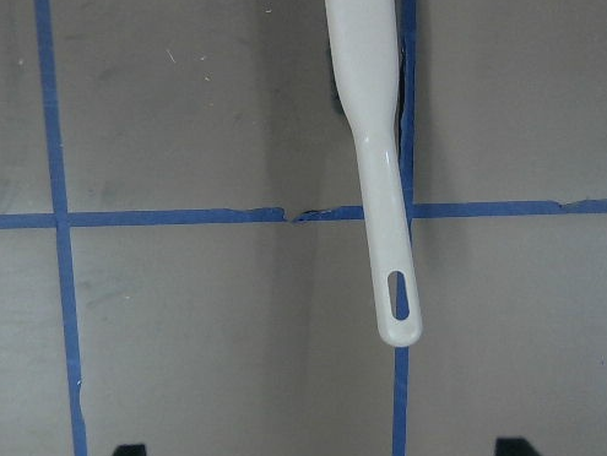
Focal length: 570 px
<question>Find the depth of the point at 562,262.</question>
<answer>about 413 mm</answer>
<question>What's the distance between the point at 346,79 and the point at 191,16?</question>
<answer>about 116 mm</answer>
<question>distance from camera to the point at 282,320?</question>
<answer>about 406 mm</answer>
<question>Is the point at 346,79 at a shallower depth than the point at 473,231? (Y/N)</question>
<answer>Y</answer>
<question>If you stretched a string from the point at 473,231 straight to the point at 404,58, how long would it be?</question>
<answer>about 127 mm</answer>
